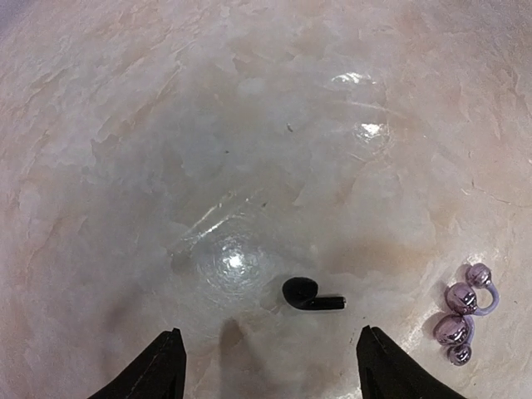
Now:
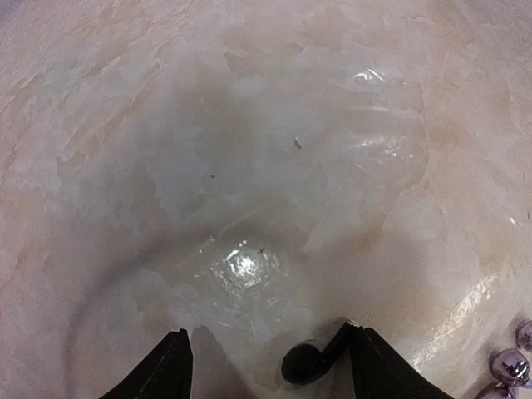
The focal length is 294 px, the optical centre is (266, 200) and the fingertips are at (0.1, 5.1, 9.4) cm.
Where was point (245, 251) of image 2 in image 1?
[252, 205]
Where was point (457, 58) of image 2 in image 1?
[417, 62]
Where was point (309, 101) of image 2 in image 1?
[298, 97]
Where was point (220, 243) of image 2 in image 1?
[234, 199]
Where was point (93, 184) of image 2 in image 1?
[127, 159]
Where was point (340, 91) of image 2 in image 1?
[322, 89]
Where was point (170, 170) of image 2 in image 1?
[193, 148]
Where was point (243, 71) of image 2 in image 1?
[247, 73]
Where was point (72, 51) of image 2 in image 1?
[96, 51]
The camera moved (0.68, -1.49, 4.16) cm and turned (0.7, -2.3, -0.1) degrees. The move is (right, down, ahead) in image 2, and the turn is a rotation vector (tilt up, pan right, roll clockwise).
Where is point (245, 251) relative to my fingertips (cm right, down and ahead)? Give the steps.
Match in image 1: (252, 205)
Lens distortion: small
With the camera's turn undone = (252, 205) rotated by (-0.7, 2.3, 0.1) degrees = (264, 209)
Parallax in y = 209 - 251 = -42 px
Pixels from centre = 209 - 200 = 9 px
Depth = (focal length * move down - pixels from centre * move ahead) / parallax = (294 * (-1.49) - 9 * 4.16) / (-42) = (-438.06 - 37.44) / (-42) = -475.5 / (-42) = 11.3 cm
Right of the camera = (x - centre x) * depth / focal length = (245 - 266) * 11.3 / 294 = -0.8 cm
Down from the camera = (y - centre y) * depth / focal length = (251 - 200) * 11.3 / 294 = 2.0 cm
From the fingertips = (right, down, depth) - fingertips = (-0.8, 2.0, 11.3) - (0.1, 5.1, 9.4) = (-0.9, -3.1, 1.9) cm
Between the fingers? no
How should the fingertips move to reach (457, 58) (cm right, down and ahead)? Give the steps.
Match in image 1: (417, 62)
Lens distortion: too large to triangulate
Depth ~ 12.1 cm
Right of the camera ~ 10.2 cm
Down from the camera ~ -7.5 cm
From the fingertips = (right, down, depth) - fingertips = (10.2, -7.5, 12.1) - (0.1, 5.1, 9.4) = (10.1, -12.6, 2.7) cm
Between the fingers? no
